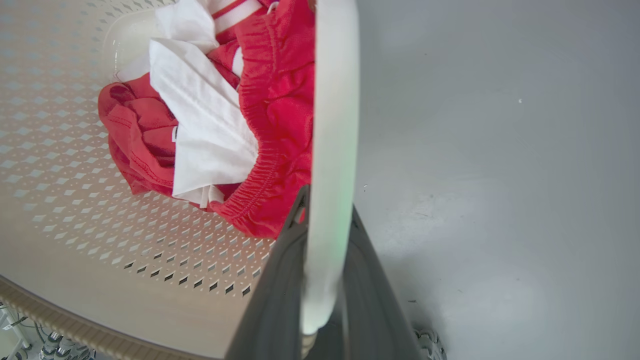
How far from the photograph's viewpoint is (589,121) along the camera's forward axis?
0.719 feet

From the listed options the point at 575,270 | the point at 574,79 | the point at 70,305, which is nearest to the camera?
the point at 70,305

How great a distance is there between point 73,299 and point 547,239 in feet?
1.46

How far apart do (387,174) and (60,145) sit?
339 millimetres

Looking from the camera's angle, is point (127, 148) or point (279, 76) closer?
point (279, 76)

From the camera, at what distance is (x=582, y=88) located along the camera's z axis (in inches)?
8.24

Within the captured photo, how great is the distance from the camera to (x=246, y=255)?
210 millimetres

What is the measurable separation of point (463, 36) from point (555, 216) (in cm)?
22.3

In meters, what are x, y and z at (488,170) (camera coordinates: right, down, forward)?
(0.184, -0.007, 0.261)

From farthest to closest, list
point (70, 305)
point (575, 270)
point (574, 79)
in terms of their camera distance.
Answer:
1. point (575, 270)
2. point (574, 79)
3. point (70, 305)

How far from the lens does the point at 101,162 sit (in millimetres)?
252

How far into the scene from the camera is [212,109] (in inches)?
6.88

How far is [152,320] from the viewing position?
0.15m

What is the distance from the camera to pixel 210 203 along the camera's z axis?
0.18 meters

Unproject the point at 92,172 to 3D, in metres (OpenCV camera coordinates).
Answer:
(-0.228, -0.004, 0.243)

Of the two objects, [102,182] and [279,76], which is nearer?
[279,76]

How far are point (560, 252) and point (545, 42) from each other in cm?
24.0

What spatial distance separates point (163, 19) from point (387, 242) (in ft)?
1.11

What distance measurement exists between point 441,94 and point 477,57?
0.139 ft

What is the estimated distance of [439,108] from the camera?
0.25 metres

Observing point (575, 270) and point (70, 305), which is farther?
point (575, 270)

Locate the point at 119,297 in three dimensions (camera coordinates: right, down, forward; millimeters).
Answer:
(-133, 82, 161)

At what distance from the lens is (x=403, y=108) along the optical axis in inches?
10.06
